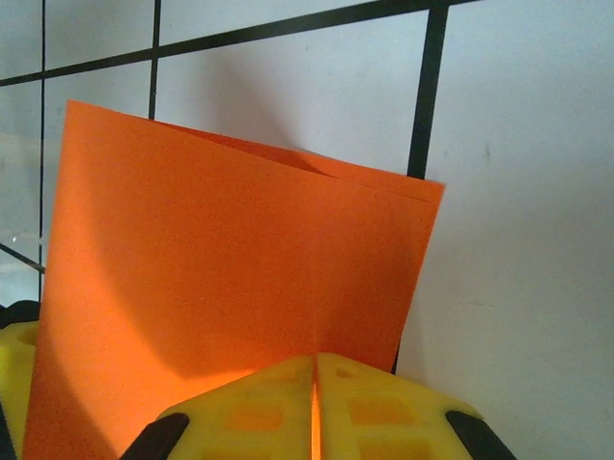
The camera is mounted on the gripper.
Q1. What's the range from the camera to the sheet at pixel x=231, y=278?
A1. Maybe 8.9 cm.

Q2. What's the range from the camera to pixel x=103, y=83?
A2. Maybe 15.5 cm.

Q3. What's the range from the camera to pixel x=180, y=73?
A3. Maybe 12.5 cm.

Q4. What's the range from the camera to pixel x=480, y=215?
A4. Maybe 7.2 cm.

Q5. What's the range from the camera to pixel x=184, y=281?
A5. Maybe 8.9 cm.

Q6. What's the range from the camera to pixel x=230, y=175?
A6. Maybe 8.6 cm.

